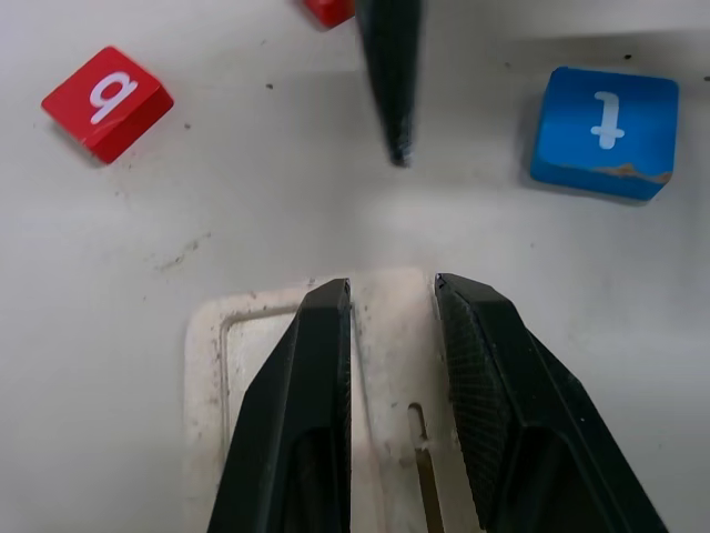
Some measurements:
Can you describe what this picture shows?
A dark gripper is held over a pale, slightly dirty surface with a few coloured letter blocks and a flat off-white object on it.
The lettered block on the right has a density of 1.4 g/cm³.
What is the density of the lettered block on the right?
1.4 g/cm³
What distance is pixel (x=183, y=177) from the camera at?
13.0cm.
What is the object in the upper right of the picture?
It is a toy block with a letter on it.
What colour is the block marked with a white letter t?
The block with the letter t is blue.
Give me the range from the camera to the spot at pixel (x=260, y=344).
10.7cm.
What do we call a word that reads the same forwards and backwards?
A word that reads the same both ways is called a palindrome.
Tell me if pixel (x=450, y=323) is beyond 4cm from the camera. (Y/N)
Y.
